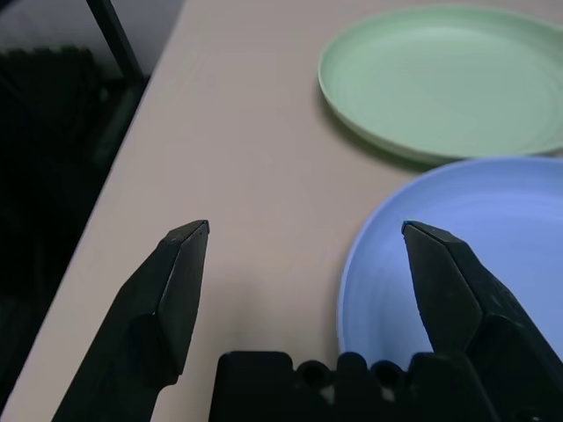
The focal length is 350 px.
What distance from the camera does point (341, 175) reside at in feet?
0.736

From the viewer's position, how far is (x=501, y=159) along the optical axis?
0.184 metres

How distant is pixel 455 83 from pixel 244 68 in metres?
0.178

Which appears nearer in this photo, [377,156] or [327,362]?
[327,362]

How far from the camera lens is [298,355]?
0.525 ft

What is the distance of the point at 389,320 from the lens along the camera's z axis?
0.158 m

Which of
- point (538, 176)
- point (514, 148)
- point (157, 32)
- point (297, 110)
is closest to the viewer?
point (538, 176)

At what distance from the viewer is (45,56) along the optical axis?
1387 mm

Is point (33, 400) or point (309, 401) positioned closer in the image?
point (309, 401)

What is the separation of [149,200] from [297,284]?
118mm

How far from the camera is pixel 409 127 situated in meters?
0.232

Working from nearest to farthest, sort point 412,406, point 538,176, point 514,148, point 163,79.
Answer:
point 412,406, point 538,176, point 514,148, point 163,79

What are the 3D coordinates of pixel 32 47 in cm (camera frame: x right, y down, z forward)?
(-119.7, -78.3, 165.2)

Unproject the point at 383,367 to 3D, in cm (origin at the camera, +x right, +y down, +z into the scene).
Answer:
(1.8, 2.9, 6.3)

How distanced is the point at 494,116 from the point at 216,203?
0.194 m

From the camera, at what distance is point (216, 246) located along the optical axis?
7.96 inches

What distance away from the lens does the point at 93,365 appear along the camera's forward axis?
2.61 inches

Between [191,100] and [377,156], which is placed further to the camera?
[191,100]

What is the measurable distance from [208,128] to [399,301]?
0.188m

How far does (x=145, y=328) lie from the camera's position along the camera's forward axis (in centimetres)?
7.7

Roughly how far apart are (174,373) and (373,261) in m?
0.110

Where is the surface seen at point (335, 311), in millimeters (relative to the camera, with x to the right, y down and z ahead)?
(26, 50, 171)

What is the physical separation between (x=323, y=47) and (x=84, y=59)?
1358 millimetres
